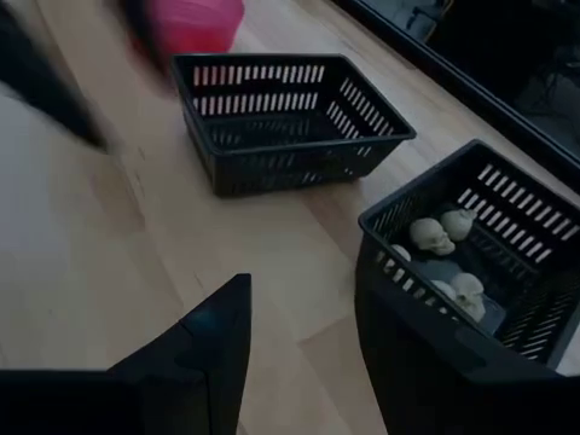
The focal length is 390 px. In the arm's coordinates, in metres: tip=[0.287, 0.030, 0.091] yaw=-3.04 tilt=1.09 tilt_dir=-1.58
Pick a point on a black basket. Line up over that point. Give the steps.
Black basket: pixel (294, 125)
Going straight down, the gripper lands at: (242, 403)
Error right in the image ≈ 0.036 m
Error up in the image ≈ 0.228 m
Image right, in the arm's axes = (cos(yaw), sin(yaw)) = (cos(-3.04), sin(-3.04)) = (-0.995, -0.101)
Image up, in the arm's axes = (-sin(yaw), cos(yaw)) = (0.101, -0.995)
Move = error right × image right + error up × image up = 0.036 × (-0.995, -0.101) + 0.228 × (0.101, -0.995) = (-0.013, -0.230) m
Goal = tip + move = (0.287, 0.030) + (-0.013, -0.230) = (0.274, -0.200) m
Distance to move = √((-0.013)² + (-0.230)²) = 0.230 m
Already lined up (within 0.02 m)? 0.230 ≥ 0.02, so no
